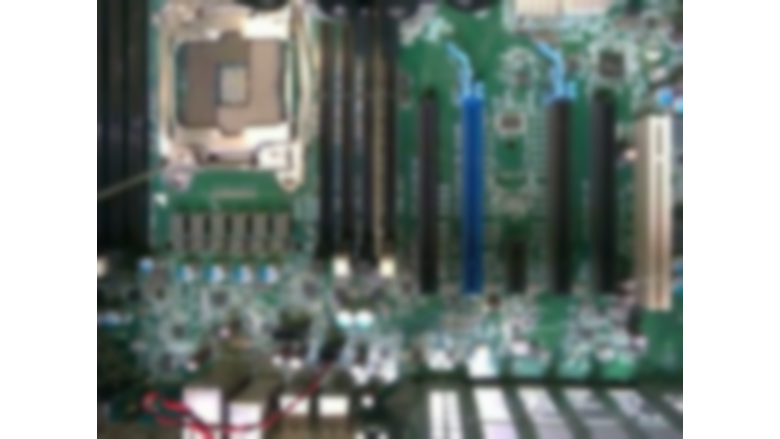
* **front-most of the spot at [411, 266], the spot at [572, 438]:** spot at [572, 438]
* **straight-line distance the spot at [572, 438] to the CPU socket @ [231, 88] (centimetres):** 21.3
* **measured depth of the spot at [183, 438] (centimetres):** 18.9
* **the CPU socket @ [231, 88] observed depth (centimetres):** 20.6
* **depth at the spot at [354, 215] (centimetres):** 20.4
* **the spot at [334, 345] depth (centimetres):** 20.5
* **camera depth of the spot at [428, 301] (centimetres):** 20.4
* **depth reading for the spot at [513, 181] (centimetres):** 19.8
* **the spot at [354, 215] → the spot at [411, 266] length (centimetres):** 3.7
